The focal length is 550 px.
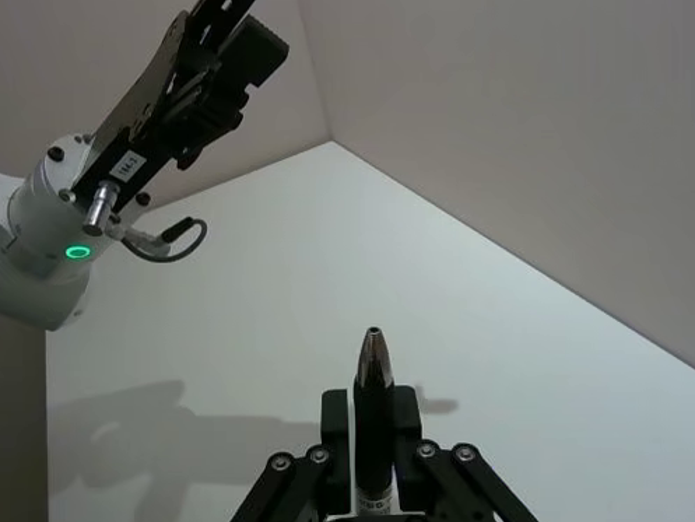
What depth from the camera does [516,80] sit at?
48.1cm

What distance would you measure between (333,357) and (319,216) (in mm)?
271

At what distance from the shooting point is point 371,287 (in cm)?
62.4

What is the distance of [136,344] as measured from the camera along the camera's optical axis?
0.623m

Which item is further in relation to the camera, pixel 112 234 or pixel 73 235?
pixel 73 235

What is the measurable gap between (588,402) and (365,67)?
0.505 meters

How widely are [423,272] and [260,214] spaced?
11.61 inches

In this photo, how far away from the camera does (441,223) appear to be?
685 millimetres

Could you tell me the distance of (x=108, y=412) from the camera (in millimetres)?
547

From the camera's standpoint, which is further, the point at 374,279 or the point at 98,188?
the point at 374,279

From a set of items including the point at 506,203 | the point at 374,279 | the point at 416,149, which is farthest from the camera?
the point at 416,149

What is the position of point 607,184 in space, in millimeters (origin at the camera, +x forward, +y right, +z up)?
(437, 209, 62)

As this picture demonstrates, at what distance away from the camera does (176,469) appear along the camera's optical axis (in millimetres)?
476

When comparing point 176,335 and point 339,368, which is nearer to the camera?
point 339,368

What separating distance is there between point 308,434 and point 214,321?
208mm

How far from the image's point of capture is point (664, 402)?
0.422 m

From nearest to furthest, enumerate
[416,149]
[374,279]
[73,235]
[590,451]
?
1. [73,235]
2. [590,451]
3. [374,279]
4. [416,149]

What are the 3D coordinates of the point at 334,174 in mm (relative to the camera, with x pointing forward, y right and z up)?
(857, -19, 136)

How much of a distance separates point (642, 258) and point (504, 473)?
20.4 cm

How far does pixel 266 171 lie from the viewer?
0.914 metres

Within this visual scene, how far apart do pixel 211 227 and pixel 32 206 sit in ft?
1.710

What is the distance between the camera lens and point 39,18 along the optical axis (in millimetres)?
697

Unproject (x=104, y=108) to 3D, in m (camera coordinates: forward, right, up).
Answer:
(0.785, -0.350, 0.220)
